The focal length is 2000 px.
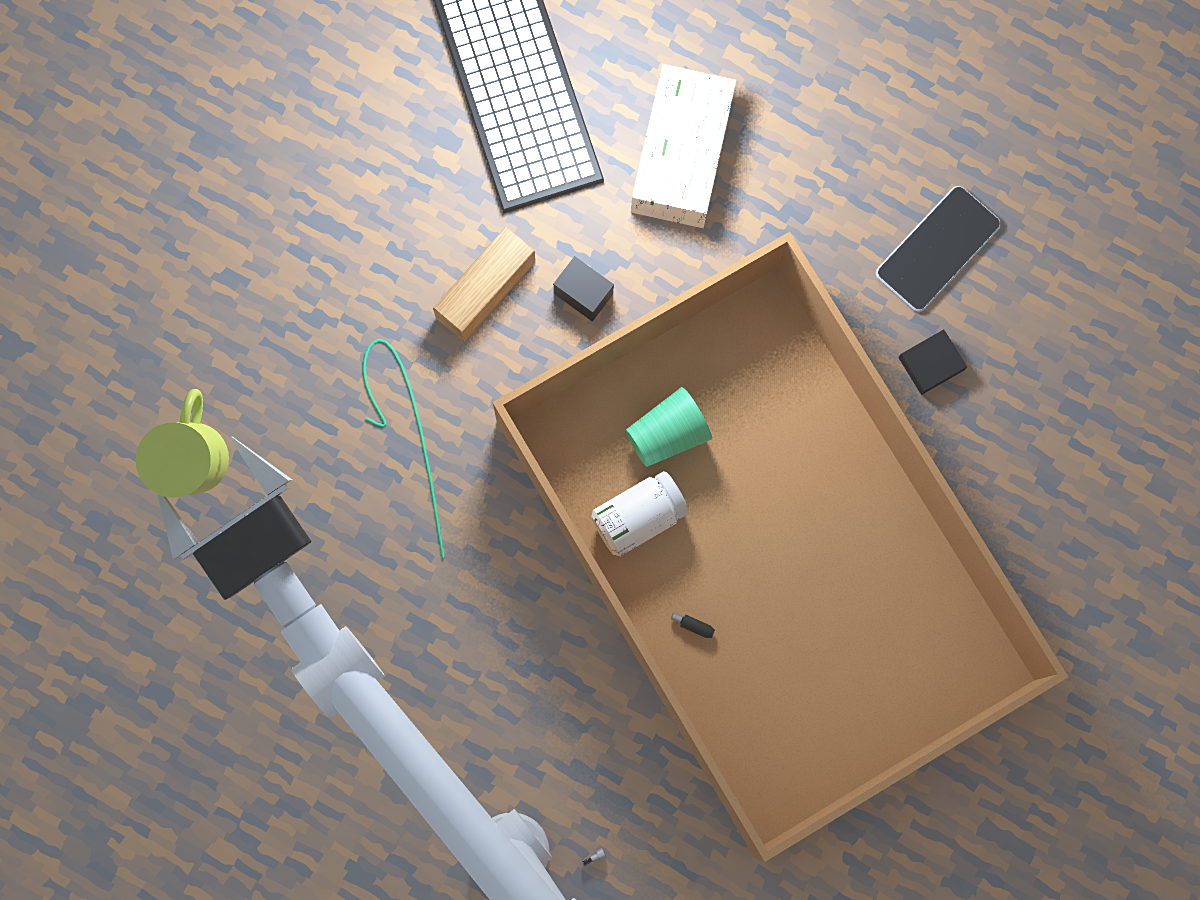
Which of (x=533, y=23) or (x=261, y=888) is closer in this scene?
(x=261, y=888)

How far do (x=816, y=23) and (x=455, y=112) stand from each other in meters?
0.47

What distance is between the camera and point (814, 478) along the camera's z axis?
2.40m

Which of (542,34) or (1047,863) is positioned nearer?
(1047,863)

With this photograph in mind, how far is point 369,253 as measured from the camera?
8.035ft

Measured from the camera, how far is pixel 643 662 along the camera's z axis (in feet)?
7.54

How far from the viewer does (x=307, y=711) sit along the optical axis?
235.3 centimetres

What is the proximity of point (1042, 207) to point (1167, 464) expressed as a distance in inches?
13.76

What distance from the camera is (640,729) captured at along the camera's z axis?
7.723 feet

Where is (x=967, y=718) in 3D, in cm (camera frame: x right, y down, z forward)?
(43.2, 31.6, 235.8)

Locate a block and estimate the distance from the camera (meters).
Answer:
[484, 284], 2.388 meters

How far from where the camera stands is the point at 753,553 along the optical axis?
7.835 ft

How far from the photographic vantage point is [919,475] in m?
2.35

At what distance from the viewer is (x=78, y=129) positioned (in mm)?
2472

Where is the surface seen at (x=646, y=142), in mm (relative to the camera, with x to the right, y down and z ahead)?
(56, -370, 2412)

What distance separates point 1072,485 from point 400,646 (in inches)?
32.56

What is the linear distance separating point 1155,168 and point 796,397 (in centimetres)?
53.6

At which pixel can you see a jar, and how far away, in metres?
[639, 513], 2.331 metres
